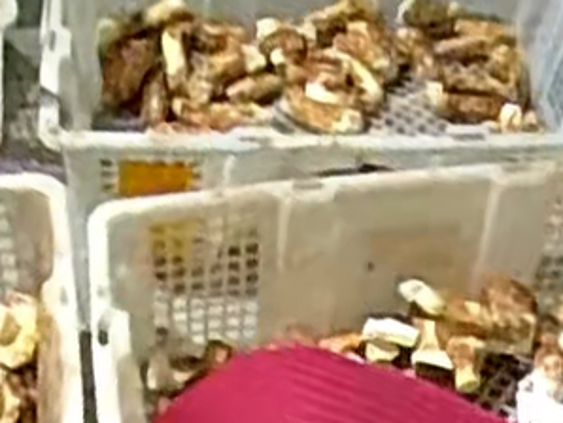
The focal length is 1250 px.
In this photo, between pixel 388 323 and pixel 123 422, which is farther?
pixel 388 323

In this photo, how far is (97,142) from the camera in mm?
913

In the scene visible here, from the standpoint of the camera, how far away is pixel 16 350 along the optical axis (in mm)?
898

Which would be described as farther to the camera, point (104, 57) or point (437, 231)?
point (104, 57)

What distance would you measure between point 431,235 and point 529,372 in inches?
5.10

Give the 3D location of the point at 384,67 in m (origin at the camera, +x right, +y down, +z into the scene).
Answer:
(0.095, -0.134, 1.153)

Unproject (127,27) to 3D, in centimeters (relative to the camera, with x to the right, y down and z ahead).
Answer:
(-14.3, -17.1, 117.8)

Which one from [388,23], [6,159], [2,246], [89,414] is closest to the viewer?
[89,414]

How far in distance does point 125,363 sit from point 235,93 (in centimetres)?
40.2

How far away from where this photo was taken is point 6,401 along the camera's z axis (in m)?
0.876

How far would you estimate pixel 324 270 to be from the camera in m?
0.944

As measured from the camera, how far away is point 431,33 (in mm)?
1207

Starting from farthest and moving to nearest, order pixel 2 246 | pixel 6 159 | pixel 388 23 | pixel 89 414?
pixel 388 23 > pixel 6 159 > pixel 2 246 > pixel 89 414

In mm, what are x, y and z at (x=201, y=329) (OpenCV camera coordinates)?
(-61, 90, 956)

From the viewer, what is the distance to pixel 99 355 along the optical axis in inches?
30.78

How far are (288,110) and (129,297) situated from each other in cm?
29.6

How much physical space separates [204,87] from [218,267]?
0.275 metres

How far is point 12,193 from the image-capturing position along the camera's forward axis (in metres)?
0.880

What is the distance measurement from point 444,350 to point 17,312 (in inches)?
12.39

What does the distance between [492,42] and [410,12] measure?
3.31 inches

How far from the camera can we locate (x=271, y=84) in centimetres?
110.3

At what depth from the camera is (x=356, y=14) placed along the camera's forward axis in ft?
3.816
